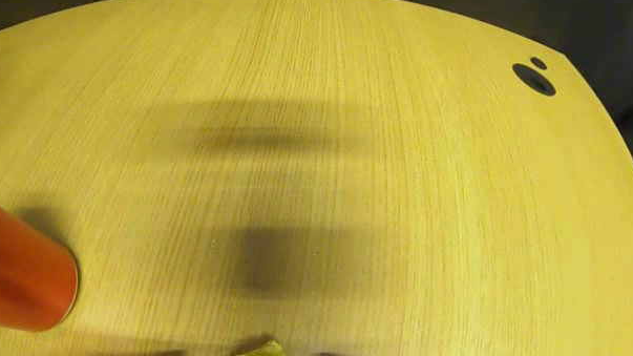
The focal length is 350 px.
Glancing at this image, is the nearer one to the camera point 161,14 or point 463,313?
point 463,313

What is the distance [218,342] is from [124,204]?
0.358 ft

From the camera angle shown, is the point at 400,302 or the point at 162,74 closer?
the point at 400,302

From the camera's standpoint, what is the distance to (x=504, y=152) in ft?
0.759

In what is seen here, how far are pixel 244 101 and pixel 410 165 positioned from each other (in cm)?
12.3

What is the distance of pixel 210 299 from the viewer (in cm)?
15.0

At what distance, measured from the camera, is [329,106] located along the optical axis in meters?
0.233

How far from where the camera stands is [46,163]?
188 millimetres

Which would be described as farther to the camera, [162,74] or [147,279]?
[162,74]

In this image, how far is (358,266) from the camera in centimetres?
16.9

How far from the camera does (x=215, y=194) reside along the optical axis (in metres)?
0.184

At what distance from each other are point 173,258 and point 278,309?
0.064m

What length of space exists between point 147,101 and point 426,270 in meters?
0.231

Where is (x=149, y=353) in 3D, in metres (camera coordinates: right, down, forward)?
(-0.081, 0.098, 0.129)

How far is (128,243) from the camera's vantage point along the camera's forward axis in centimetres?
16.2

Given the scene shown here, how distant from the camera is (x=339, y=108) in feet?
0.764

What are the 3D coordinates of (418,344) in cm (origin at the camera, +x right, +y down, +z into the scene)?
(5.8, 9.3, 14.8)
